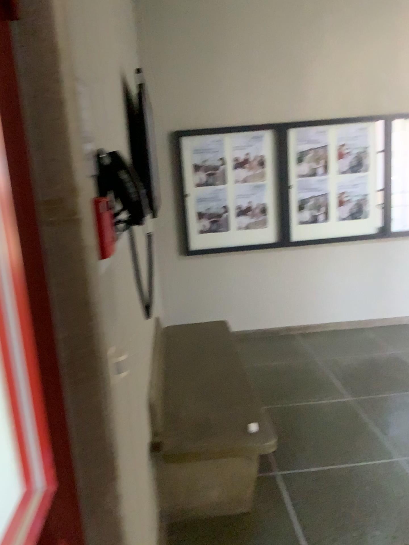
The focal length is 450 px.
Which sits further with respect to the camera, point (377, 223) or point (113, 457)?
point (377, 223)

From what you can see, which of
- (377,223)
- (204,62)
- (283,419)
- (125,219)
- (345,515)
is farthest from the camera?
(377,223)

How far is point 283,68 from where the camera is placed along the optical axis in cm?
401

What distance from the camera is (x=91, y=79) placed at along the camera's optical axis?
113cm

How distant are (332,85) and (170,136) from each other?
152cm

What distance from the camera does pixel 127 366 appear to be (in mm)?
1388

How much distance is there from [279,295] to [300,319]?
0.33 metres

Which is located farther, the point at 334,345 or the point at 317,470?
the point at 334,345

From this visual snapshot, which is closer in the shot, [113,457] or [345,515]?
[113,457]

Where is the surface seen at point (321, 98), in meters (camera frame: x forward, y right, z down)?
(4.09, 1.06, -1.52)

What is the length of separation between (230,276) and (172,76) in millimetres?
1874

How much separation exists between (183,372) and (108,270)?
175 cm

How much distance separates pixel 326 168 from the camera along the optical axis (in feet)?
13.8

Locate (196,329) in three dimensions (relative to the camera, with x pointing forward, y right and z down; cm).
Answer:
(332, -6, 46)

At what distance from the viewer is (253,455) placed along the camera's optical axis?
6.99ft

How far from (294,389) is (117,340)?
8.08 feet

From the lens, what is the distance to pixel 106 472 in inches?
37.0

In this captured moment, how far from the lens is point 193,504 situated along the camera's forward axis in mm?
2150

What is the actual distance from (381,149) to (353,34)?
40.6 inches

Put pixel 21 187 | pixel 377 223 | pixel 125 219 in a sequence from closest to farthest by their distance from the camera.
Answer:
pixel 21 187, pixel 125 219, pixel 377 223

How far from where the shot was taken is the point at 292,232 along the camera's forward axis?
4316 mm

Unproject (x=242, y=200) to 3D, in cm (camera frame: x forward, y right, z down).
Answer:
(423, 36, -62)

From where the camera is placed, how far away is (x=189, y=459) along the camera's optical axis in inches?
82.3
